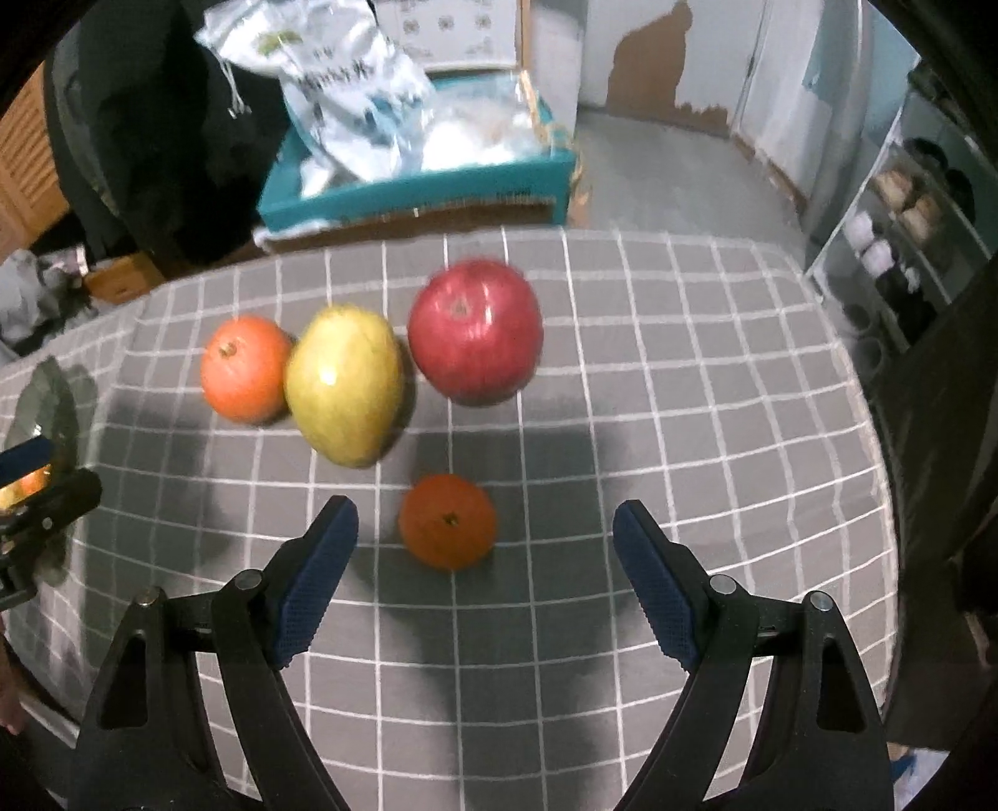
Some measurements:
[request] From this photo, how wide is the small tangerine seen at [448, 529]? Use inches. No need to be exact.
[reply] 2 inches
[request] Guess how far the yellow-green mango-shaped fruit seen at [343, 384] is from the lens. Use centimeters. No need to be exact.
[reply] 16 centimeters
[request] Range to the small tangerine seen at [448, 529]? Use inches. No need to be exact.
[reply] 6 inches
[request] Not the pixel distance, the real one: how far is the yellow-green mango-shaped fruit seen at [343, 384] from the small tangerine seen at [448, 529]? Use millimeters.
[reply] 79 millimeters
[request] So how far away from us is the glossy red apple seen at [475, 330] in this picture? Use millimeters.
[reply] 172 millimeters
